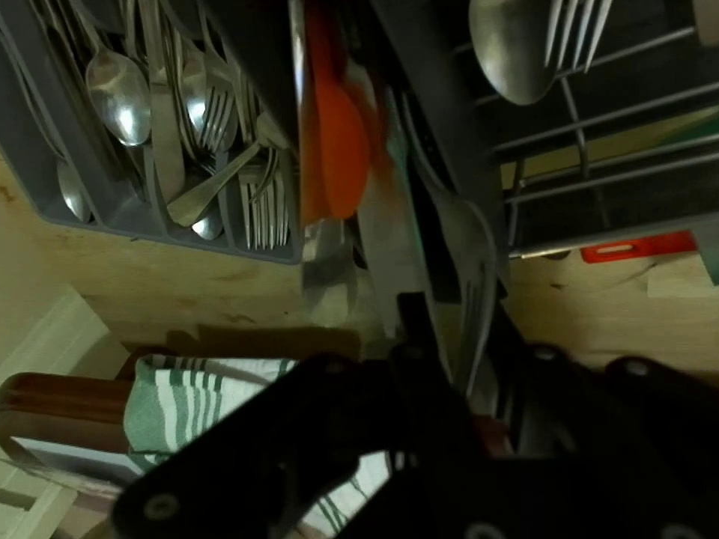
Operator: Depth of the spot at pixel (708, 193) from the viewer in cm? Reply in plain English.
Robot: The spot at pixel (708, 193) is at a depth of 24.2 centimeters.
Operator: How much deeper does the orange utensil at (341, 149) sit in the image than the spot at pixel (512, 393) in cm? Reply in plain English.
Robot: The orange utensil at (341, 149) is more remote from the camera than the spot at pixel (512, 393) by 7.4 centimeters.
Operator: What's the depth of the knife-like blade at (386, 225) in this frame in cm? Reply in plain English.
Robot: The knife-like blade at (386, 225) lies at roughly 19.7 centimeters from the camera.
Operator: Of the two, the spot at pixel (111, 266) and the spot at pixel (7, 59), which is closest to the camera? Reply in plain English.
Robot: Between the spot at pixel (111, 266) and the spot at pixel (7, 59), the one closer to the camera is the spot at pixel (7, 59).
Operator: Is the spot at pixel (204, 39) more remote from the camera than the spot at pixel (203, 408)? Write 1 for yes and 0 for no.
Robot: 0
Operator: What's the length of the vector from the orange utensil at (341, 149) to the spot at pixel (204, 39) in cm? Reply in plain English.
Robot: The real-world distance between the orange utensil at (341, 149) and the spot at pixel (204, 39) is approximately 19.8 centimeters.
Operator: Distance of the spot at pixel (665, 258) from the lens in cm? Reply in plain English.
Robot: The z-distance from the camera to the spot at pixel (665, 258) is 39.2 centimeters.
Operator: How far is the knife-like blade at (386, 225) to the spot at pixel (708, 193) in cm? Reply in plain English.
Robot: Measured point to point, the knife-like blade at (386, 225) and the spot at pixel (708, 193) are 14.9 centimeters apart.
